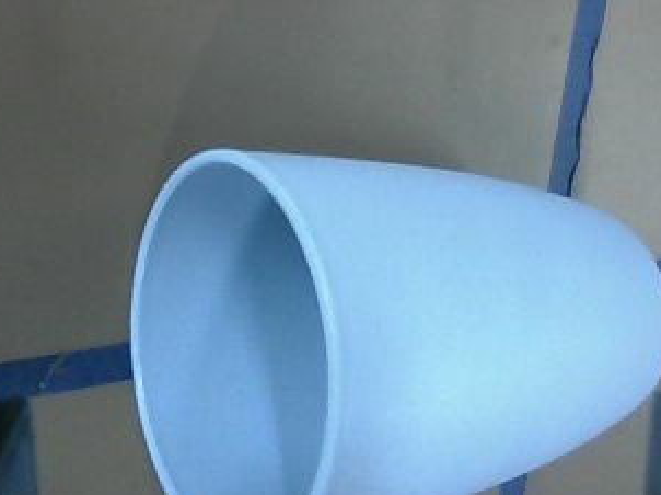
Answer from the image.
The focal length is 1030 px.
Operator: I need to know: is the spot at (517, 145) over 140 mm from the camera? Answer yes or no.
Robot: Yes
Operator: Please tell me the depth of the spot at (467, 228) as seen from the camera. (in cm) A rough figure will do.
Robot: Roughly 20 cm
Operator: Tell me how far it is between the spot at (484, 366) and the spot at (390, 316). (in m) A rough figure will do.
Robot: Roughly 0.03 m
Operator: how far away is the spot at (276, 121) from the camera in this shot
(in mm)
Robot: Roughly 239 mm
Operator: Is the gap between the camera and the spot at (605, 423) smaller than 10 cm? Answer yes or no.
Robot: No
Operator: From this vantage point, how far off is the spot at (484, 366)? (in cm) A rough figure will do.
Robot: Roughly 20 cm
